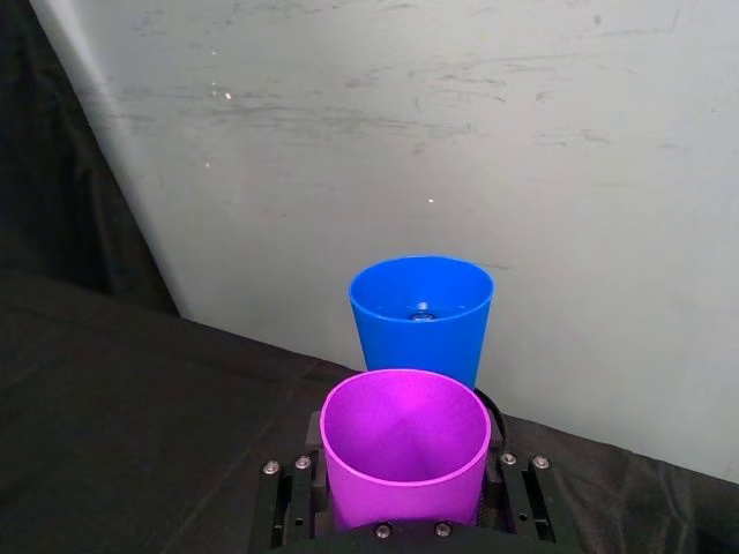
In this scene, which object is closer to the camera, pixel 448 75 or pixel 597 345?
pixel 448 75

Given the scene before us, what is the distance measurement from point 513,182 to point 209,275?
0.653 meters

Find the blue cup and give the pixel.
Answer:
(422,313)

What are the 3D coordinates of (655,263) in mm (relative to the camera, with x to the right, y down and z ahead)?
(339, -17, 534)

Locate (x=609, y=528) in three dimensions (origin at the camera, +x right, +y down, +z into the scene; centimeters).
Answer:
(14.6, 15.2, 27.4)

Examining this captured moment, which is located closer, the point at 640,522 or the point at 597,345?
the point at 640,522

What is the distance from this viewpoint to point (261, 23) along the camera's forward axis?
1.971ft

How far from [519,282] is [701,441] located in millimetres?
344

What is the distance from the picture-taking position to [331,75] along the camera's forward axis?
1.951ft

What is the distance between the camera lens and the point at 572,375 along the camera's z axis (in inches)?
26.50

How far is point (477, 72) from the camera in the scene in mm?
513

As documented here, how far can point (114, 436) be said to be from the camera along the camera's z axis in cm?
37.4

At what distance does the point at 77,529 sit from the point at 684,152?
24.54 inches

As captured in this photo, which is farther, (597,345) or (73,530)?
(597,345)

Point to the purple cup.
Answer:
(404, 454)

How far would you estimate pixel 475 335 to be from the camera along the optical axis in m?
0.194

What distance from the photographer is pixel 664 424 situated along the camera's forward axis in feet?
2.121

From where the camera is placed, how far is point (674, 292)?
54.2cm

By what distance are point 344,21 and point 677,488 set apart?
56.7 centimetres
